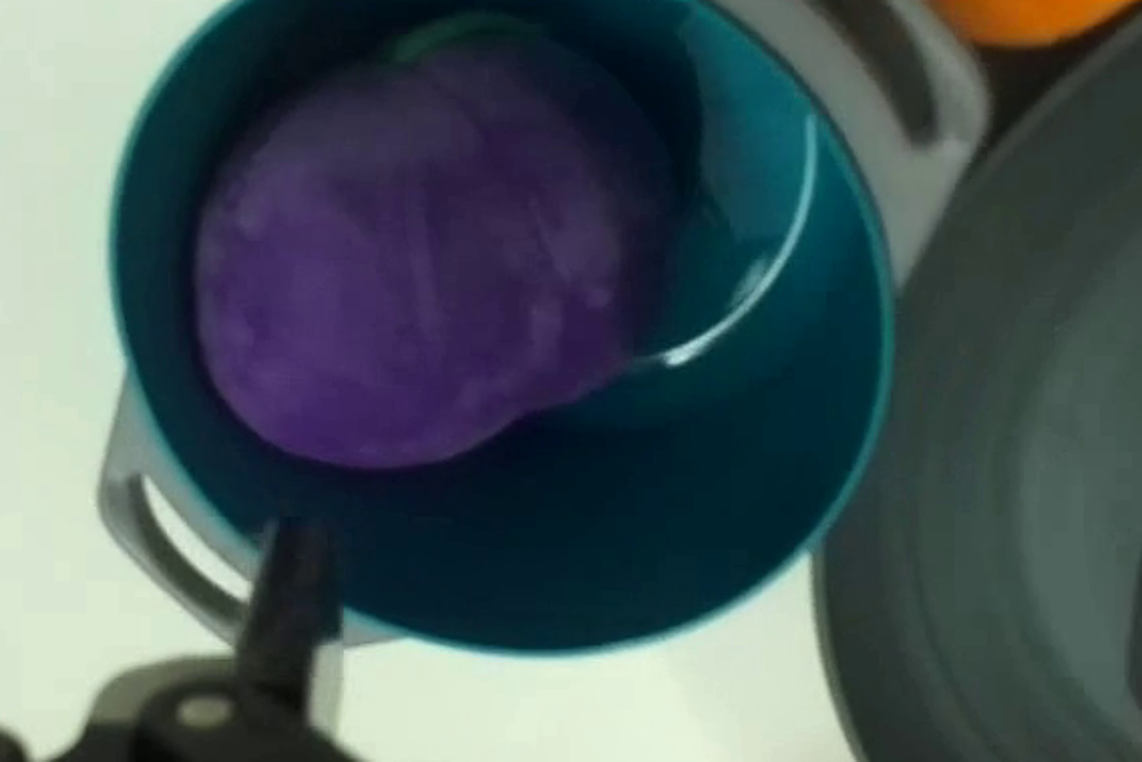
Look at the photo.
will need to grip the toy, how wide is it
Something like 8.1 cm.
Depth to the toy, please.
21.8 cm, roughly.
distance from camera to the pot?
That's 24.9 cm.
